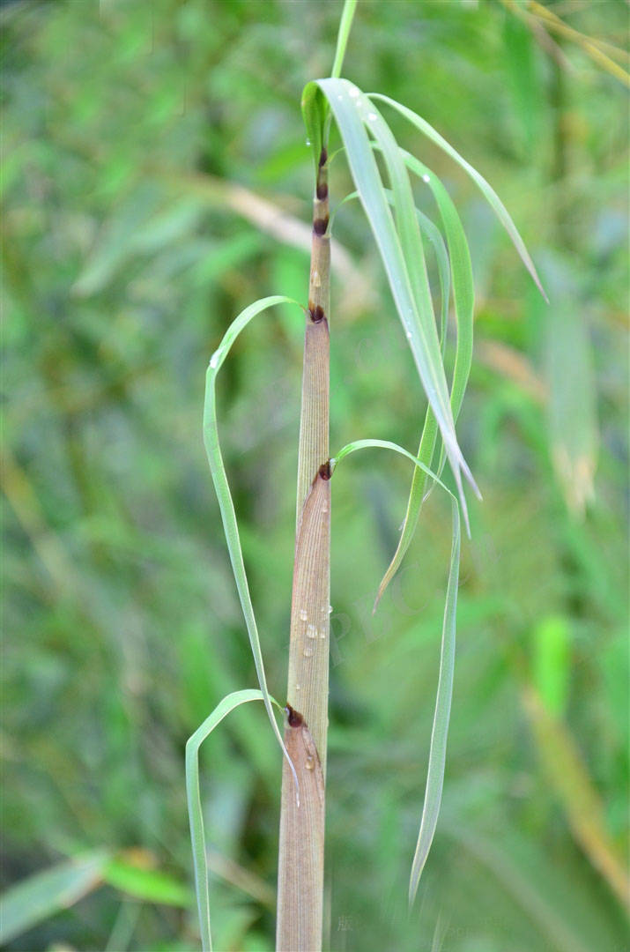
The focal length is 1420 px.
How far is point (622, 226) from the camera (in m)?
0.921
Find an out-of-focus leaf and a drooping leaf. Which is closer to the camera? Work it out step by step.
Out-of-focus leaf: pixel (571, 389), depth ≈ 77.3 cm
Drooping leaf: pixel (441, 680), depth ≈ 37.7 cm
Compare the depths: 37.7 < 77.3
Closer: drooping leaf
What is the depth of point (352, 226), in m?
0.993
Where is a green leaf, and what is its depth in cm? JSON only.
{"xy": [226, 496], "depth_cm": 36.3}
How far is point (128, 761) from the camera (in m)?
1.049
